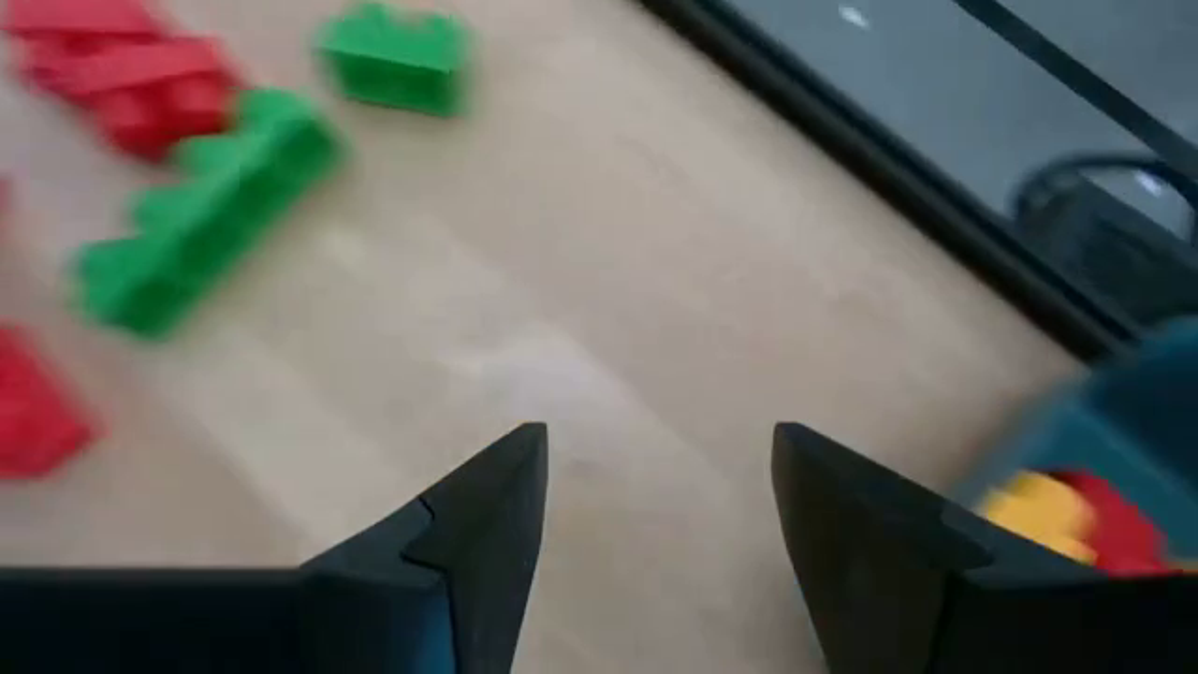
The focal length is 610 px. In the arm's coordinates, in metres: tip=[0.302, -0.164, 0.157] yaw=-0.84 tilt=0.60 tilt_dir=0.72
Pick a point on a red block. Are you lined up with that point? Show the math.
Red block: pixel (43, 427)
Going straight down, the gripper lands at: (623, 468)
Error right in the picture ≈ -0.233 m
Error up in the picture ≈ 0.013 m
Picture right, in the arm's axes = (cos(yaw), sin(yaw)) = (cos(-0.84), sin(-0.84)) = (0.667, -0.745)
Picture up, in the arm's axes = (-sin(yaw), cos(yaw)) = (0.745, 0.667)
Move = error right · picture right + error up · picture up = -0.233 · (0.667, -0.745) + 0.013 · (0.745, 0.667) = (-0.146, 0.182) m
Goal = tip + move = (0.302, -0.164) + (-0.146, 0.182) = (0.156, 0.018) m
Distance to move = √((-0.146)² + 0.182²) = 0.233 m
Lined up (within 0.02 m)? 0.233 ≥ 0.02, so no
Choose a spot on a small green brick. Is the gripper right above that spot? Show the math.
Small green brick: pixel (394, 55)
Going straight down, the gripper lands at: (623, 468)
Error right in the picture ≈ -0.104 m
Error up in the picture ≈ 0.178 m
Picture right, in the arm's axes = (cos(yaw), sin(yaw)) = (cos(-0.84), sin(-0.84)) = (0.667, -0.745)
Picture up, in the arm's axes = (-sin(yaw), cos(yaw)) = (0.745, 0.667)
Move = error right · picture right + error up · picture up = -0.104 · (0.667, -0.745) + 0.178 · (0.745, 0.667) = (0.063, 0.196) m
Goal = tip + move = (0.302, -0.164) + (0.063, 0.196) = (0.365, 0.032) m
Distance to move = √(0.063² + 0.196²) = 0.206 m
Lined up (within 0.02 m)? 0.206 ≥ 0.02, so no
